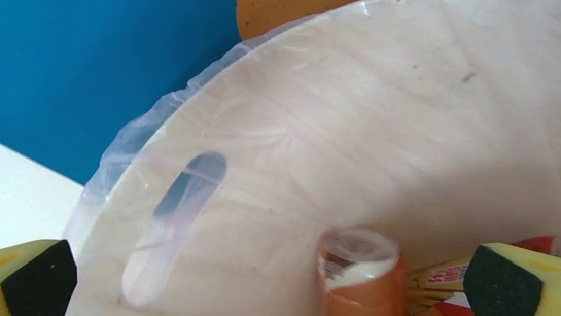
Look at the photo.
1. right of the claw: the red-and-orange label at <443, 303>?
yes
2. Relative distance to fingertips: is the orange-label bottle at <360, 296> or the thin bag at <133, 170> closer?
the thin bag
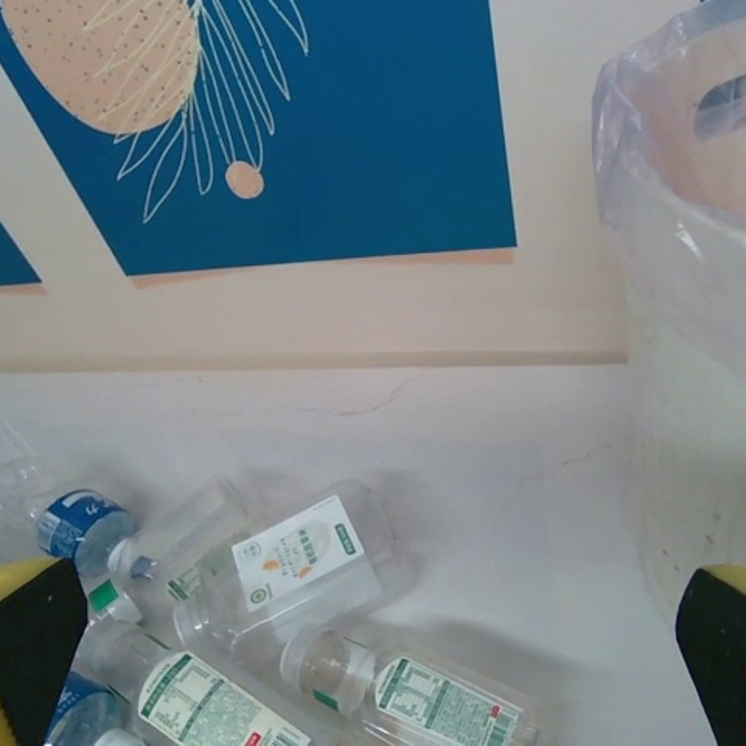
3. right of the claw: the thin bag at <686, 233>?
yes
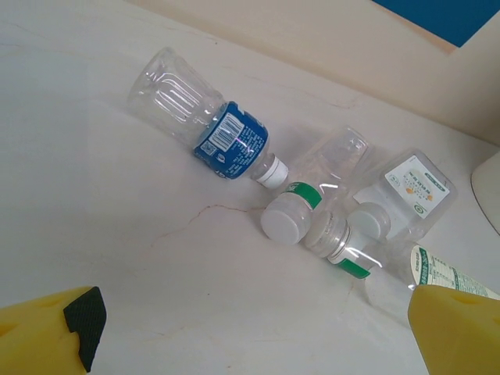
4. right of the claw: the loose bottles at <290, 216>?
yes
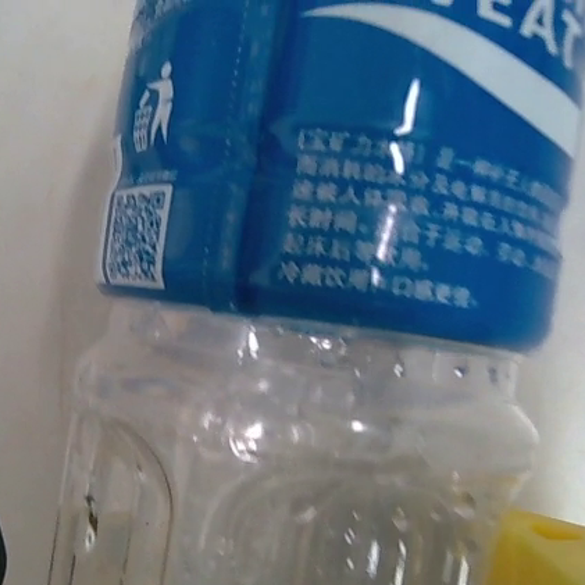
5. right of the claw: the blue-labelled bottle at <332, 349>?
yes
